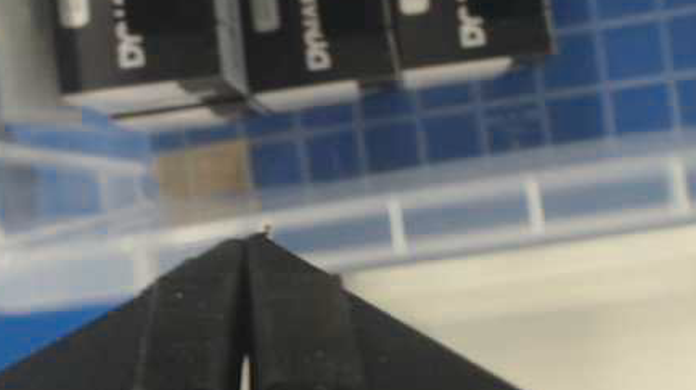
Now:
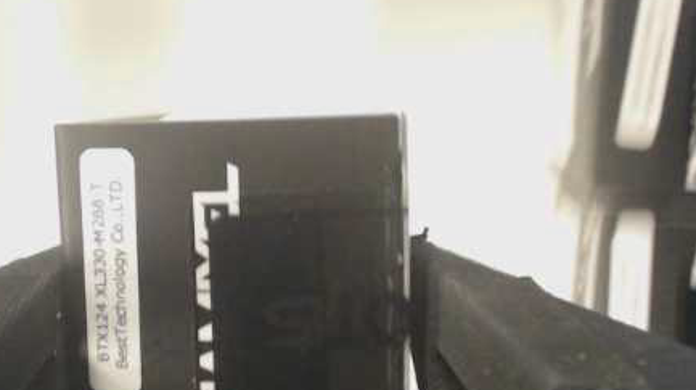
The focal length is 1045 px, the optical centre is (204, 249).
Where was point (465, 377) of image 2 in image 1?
on the gripper
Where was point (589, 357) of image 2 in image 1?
on the gripper
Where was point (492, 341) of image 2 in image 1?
on the gripper
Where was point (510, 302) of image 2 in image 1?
on the gripper
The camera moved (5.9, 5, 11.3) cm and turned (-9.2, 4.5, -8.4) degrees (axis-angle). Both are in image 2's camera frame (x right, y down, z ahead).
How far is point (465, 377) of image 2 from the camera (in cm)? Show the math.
In image 1: it moves with the camera, so can't triangulate
Depth by eye ≈ 12.2 cm
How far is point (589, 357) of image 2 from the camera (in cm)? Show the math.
In image 1: it moves with the camera, so can't triangulate
Depth by eye ≈ 10.3 cm
